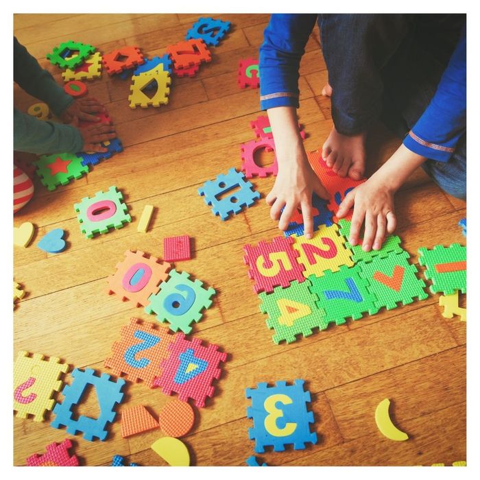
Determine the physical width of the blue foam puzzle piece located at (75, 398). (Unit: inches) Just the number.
4.0
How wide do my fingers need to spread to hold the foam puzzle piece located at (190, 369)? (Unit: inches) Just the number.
3.5
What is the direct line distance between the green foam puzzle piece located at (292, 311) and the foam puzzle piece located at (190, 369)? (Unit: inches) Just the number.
6.7
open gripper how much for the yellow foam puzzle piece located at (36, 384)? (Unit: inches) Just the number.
3.7
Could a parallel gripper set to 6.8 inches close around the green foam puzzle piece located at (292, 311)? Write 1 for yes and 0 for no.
1
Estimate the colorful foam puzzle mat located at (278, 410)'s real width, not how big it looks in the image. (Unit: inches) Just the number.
4.0
